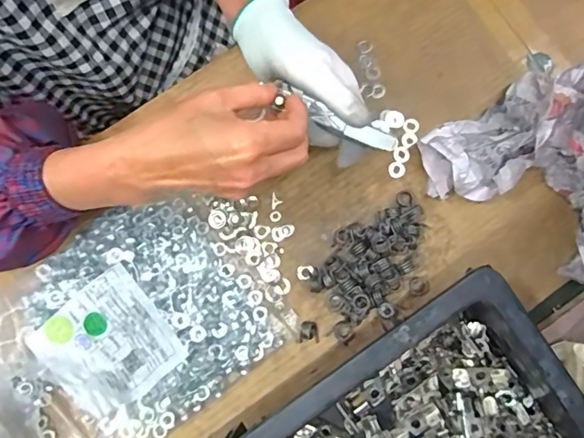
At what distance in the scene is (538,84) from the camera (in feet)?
1.41

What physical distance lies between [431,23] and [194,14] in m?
0.27

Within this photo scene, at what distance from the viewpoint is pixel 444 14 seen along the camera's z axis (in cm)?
45.6

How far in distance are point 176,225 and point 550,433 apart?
0.36 m

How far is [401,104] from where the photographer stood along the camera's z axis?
1.499ft

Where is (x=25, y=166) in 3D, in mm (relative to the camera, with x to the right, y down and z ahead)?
(-170, -35, 344)

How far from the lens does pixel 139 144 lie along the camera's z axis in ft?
1.10

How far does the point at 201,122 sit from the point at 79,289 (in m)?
0.21

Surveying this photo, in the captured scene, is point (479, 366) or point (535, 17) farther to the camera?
point (535, 17)

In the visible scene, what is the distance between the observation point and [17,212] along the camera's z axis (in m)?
0.35

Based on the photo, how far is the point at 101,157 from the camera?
33.4 cm

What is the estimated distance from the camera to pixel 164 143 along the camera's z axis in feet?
1.09

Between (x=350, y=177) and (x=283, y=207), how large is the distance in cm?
6.8

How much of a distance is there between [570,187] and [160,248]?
367mm

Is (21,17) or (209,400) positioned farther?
(209,400)

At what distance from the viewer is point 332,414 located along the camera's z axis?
1.418 feet

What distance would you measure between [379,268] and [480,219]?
10.5cm

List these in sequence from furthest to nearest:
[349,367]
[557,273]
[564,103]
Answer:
1. [557,273]
2. [564,103]
3. [349,367]

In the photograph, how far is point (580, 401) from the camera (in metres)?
0.33

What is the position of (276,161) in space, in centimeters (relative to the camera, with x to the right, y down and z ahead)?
(-1.0, -4.0, 34.6)

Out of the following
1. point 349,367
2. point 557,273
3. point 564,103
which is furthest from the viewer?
point 557,273

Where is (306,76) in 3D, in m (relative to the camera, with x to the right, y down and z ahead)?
(0.011, -0.109, 0.375)

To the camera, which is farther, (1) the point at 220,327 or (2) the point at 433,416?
(1) the point at 220,327
